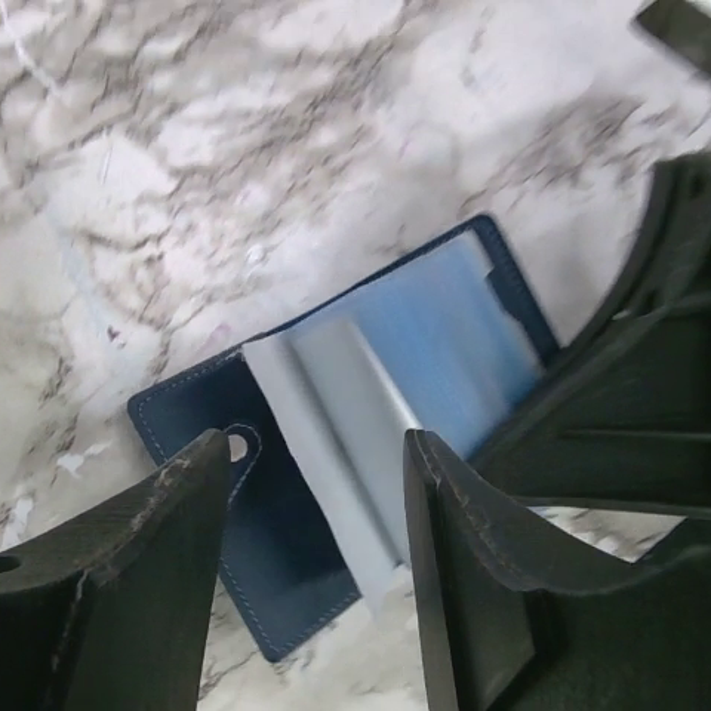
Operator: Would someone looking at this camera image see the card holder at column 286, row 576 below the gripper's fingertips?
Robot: Yes
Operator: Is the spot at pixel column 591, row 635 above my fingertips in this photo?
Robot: No
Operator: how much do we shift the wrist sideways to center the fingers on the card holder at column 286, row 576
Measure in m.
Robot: Left 0.016 meters
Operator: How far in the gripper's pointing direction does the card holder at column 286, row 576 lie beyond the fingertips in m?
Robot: 0.007 meters
